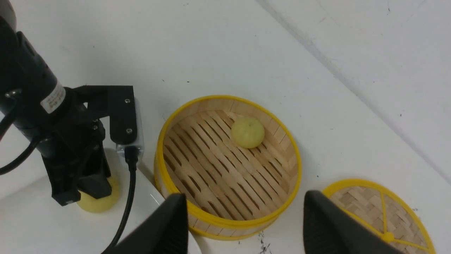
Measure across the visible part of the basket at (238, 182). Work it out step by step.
Physical span ~ 22.5 cm
Edge pixels: (179, 108), (274, 220)
Span in pixels = sqrt((274 - 179)**2 + (220 - 108)**2) = 147 px
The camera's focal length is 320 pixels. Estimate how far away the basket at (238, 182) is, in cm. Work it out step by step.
Distance from the camera = focal length * physical span / span in pixels = 320 * 22.5 / 147 = 49.0 cm
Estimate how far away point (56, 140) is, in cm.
31.4
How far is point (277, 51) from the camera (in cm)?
76.0
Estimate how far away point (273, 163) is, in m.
0.534
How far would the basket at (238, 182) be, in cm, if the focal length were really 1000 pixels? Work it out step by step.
Distance from the camera = focal length * physical span / span in pixels = 1000 * 22.5 / 147 = 153.1 cm
